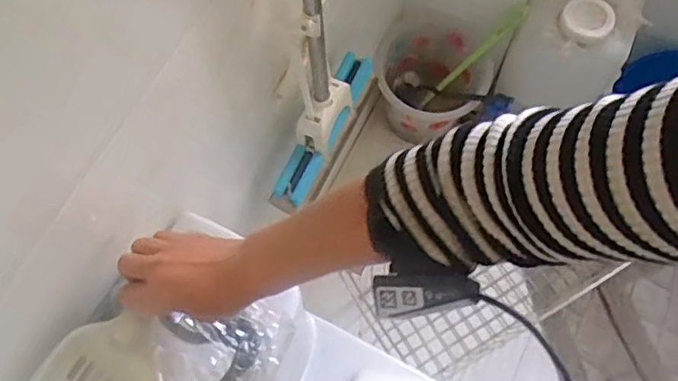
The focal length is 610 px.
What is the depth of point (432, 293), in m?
0.41
